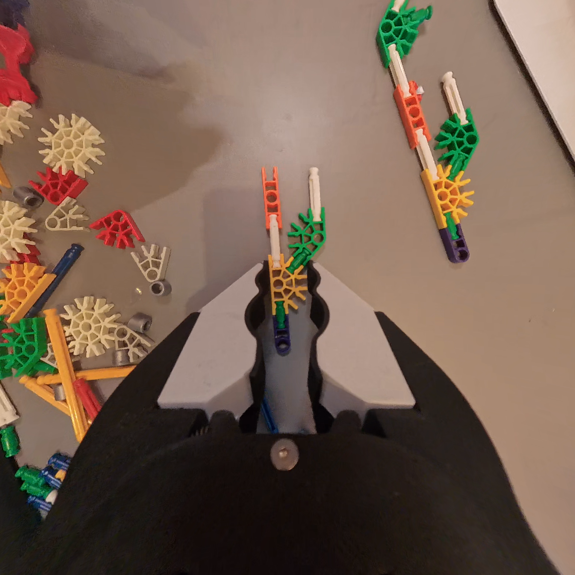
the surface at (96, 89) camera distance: 6.1 in
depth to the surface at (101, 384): 6.2 in
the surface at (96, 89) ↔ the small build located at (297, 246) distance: 6.5 in
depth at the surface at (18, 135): 6.1 in
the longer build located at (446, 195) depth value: 5.8 in
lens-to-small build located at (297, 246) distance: 5.9 in
